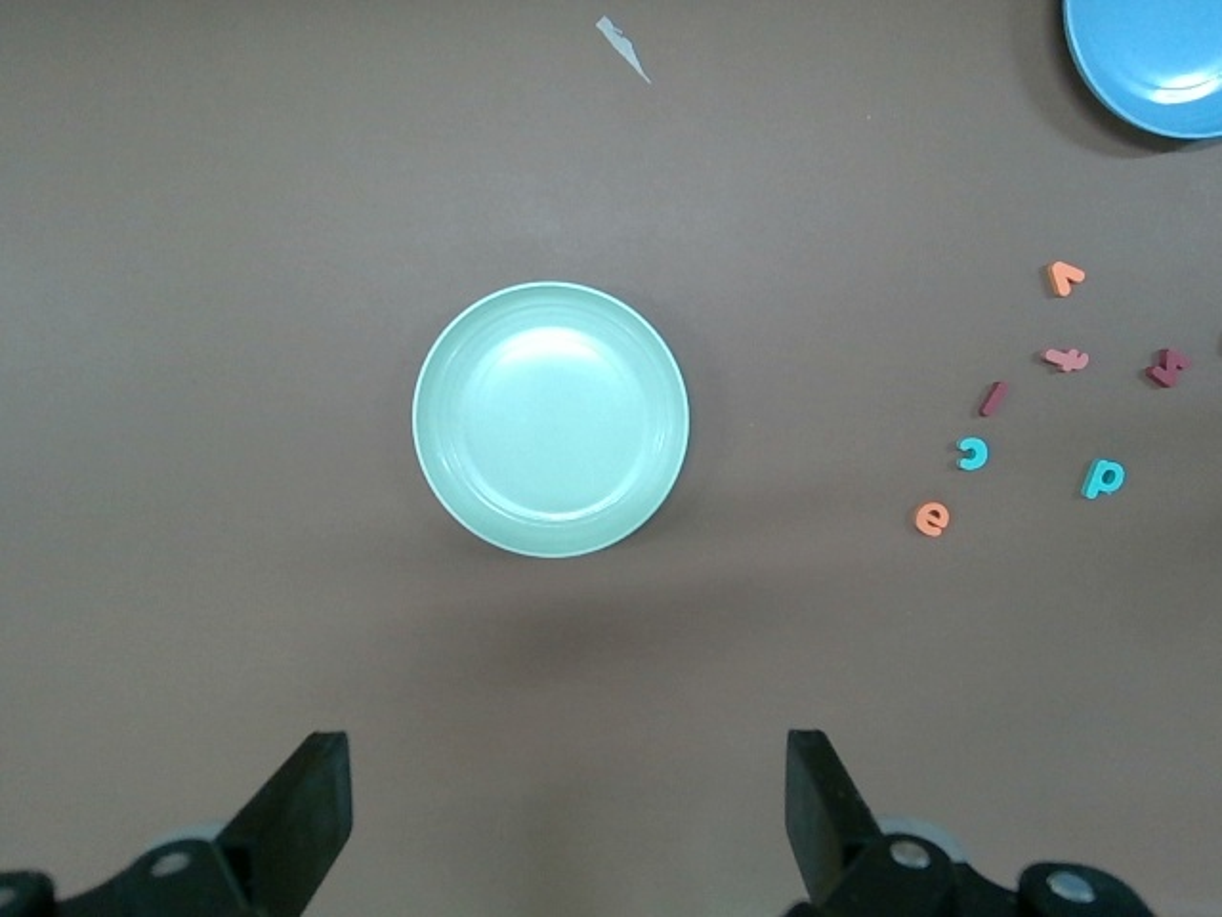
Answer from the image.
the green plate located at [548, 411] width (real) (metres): 0.20
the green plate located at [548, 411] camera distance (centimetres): 55
